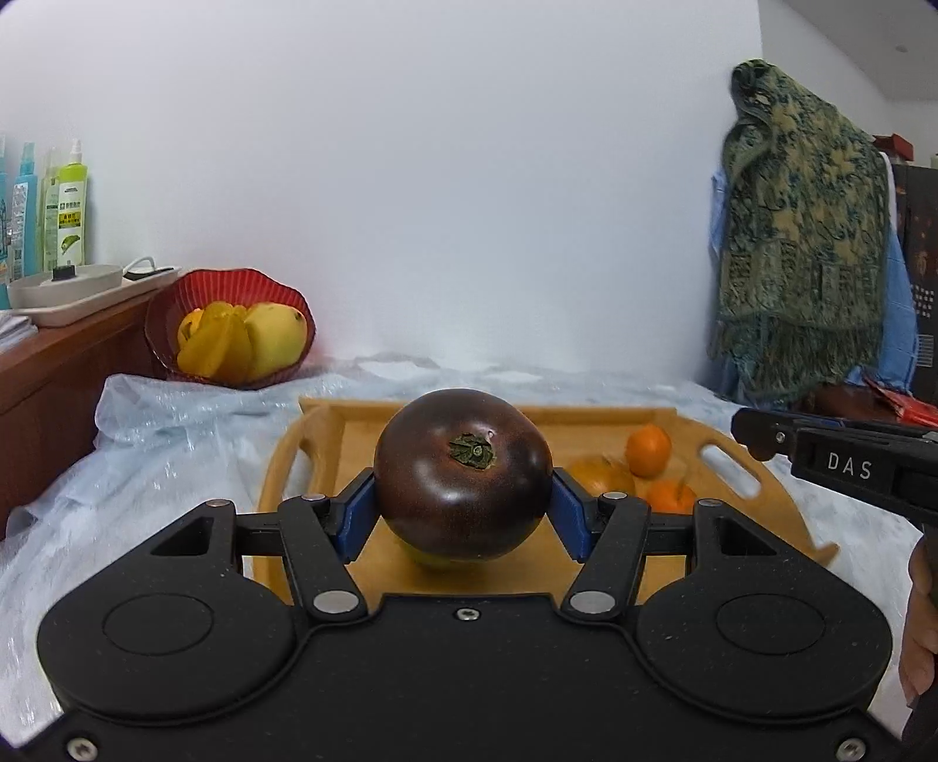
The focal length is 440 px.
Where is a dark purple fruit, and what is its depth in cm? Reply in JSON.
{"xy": [464, 469], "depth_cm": 12.9}
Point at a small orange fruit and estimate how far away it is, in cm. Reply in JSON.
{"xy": [649, 445], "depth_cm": 32.2}
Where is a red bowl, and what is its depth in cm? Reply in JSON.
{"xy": [197, 289], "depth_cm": 51.1}
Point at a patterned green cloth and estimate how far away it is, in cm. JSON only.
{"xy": [802, 258], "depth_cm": 62.2}
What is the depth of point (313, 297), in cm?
63.3
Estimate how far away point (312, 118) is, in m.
0.54
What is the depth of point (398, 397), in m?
0.47
